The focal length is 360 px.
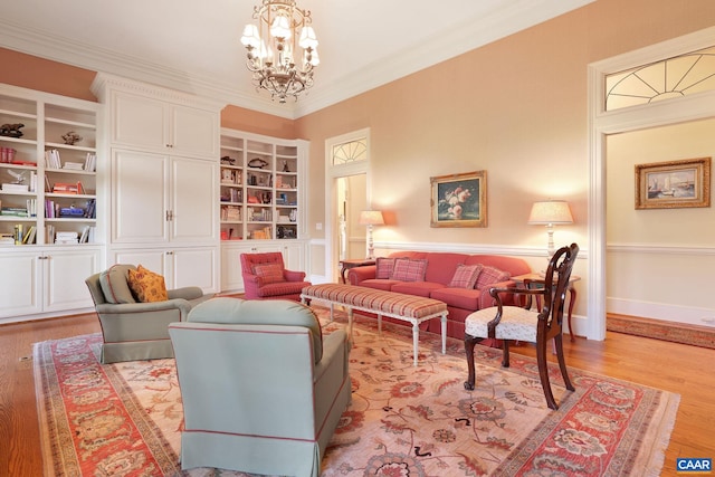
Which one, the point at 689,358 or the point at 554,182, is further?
the point at 554,182

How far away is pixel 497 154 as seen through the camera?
4.61 metres

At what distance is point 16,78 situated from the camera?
15.6ft

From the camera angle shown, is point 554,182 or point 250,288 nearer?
point 554,182

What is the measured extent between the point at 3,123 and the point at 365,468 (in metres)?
5.98

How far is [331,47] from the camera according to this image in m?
5.28

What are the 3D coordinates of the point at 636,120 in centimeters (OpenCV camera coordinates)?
(272, -115, 355)

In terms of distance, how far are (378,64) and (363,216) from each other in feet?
8.03

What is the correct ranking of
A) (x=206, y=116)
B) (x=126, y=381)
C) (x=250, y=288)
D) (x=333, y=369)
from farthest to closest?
(x=206, y=116)
(x=250, y=288)
(x=126, y=381)
(x=333, y=369)

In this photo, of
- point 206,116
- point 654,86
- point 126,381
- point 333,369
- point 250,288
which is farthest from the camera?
point 206,116

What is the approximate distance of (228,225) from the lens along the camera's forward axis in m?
6.85

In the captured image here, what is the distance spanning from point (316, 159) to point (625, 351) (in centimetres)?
574

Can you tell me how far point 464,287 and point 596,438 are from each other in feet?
7.49

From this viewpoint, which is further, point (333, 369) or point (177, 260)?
point (177, 260)

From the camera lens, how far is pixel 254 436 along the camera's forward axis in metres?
1.71

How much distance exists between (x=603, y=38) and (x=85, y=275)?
6.83 metres

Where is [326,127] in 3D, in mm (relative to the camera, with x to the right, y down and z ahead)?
(-590, -2125, 6988)

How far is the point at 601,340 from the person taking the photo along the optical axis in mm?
3805

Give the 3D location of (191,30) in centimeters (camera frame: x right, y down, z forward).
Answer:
(-219, -275, 480)

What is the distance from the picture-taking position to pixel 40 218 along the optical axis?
4.63 metres

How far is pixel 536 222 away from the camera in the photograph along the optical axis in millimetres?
3836

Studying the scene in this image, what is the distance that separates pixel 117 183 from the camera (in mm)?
4980

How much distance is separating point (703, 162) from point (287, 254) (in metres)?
6.37
